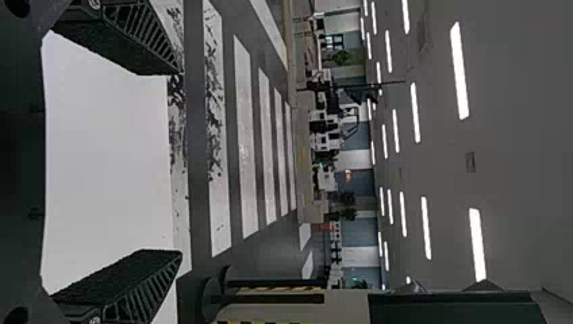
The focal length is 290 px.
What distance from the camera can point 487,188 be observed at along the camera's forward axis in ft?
10.920

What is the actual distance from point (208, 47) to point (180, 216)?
4.921 ft

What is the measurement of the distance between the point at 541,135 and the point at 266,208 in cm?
304.1

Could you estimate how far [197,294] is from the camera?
82.86 inches

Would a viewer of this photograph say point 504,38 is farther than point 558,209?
Yes

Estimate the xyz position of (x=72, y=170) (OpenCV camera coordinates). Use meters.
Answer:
(-0.286, 0.013, 0.380)

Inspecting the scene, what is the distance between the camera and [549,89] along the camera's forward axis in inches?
89.01

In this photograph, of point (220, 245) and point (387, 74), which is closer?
point (220, 245)

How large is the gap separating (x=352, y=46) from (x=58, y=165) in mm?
14711

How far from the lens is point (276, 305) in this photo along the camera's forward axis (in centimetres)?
241.3

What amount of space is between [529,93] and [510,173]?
79.8cm

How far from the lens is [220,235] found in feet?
8.373

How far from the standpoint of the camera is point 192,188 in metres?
2.142

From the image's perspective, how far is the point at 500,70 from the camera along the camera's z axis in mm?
2906

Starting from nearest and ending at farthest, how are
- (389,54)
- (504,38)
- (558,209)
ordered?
(558,209), (504,38), (389,54)

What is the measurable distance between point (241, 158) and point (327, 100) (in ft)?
23.505

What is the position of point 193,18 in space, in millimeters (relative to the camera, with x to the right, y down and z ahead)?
(-781, -1148, 2346)

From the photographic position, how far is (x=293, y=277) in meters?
5.577

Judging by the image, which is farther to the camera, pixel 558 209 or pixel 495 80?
pixel 495 80

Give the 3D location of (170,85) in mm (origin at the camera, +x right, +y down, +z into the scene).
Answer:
(-796, -498, 1939)

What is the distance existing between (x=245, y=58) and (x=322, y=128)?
5872 millimetres

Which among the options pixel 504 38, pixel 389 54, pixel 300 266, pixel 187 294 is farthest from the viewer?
pixel 389 54

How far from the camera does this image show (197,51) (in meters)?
2.374
